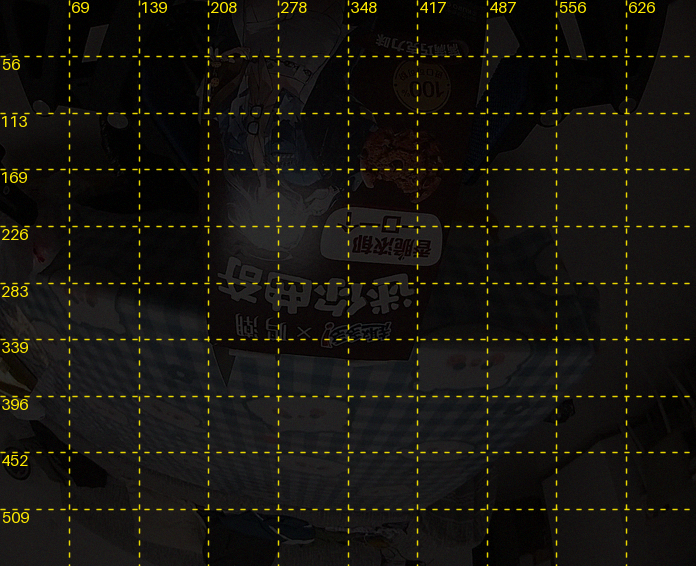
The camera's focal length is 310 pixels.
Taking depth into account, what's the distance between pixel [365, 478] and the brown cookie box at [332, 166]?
That's roughly 18.1 inches.

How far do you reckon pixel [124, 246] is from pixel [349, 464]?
14.7 inches

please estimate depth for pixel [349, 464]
14.5 inches, roughly.

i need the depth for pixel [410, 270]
It's 4.5 inches away.

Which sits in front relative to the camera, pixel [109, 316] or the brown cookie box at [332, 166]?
The brown cookie box at [332, 166] is closer to the camera.

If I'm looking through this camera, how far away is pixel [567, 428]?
The camera is 61.1 inches from pixel [567, 428].

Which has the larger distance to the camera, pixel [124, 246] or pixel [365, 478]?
Pixel [365, 478] sits farther back.

